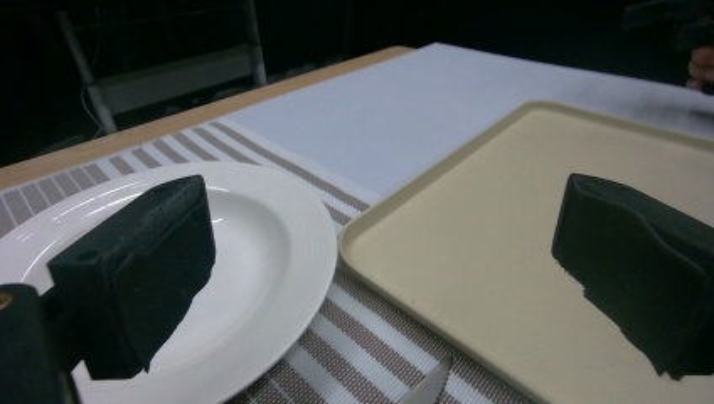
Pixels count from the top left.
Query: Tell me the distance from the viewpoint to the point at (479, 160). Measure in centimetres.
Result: 36.4 centimetres
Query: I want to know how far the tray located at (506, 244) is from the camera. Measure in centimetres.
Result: 26.7 centimetres
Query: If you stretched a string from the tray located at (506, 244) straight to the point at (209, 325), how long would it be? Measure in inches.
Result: 8.1 inches
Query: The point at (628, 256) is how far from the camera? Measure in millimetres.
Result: 72 millimetres
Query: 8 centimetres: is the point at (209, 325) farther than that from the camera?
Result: yes
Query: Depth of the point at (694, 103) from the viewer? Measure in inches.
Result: 19.3 inches
